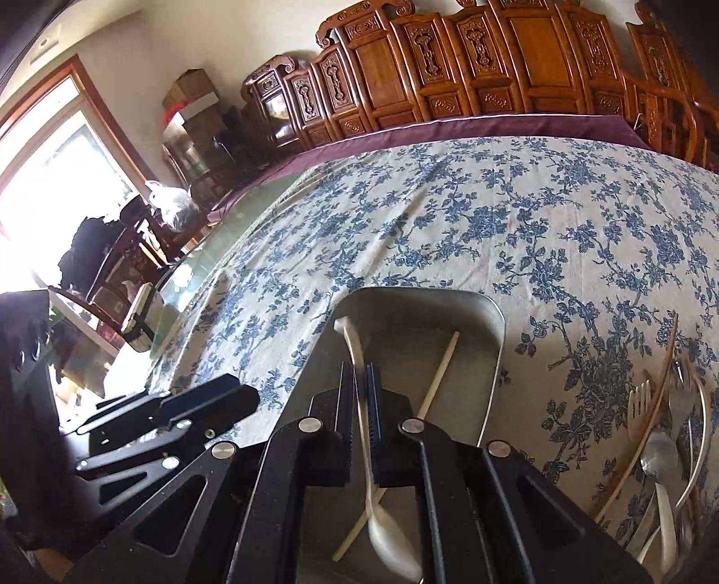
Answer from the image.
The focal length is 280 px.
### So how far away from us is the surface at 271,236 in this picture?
48.4 cm

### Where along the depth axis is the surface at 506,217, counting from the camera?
26.8 cm

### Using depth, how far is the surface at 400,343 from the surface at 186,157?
195.6 cm

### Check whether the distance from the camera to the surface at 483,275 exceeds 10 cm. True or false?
true

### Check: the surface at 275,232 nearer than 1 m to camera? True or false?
true

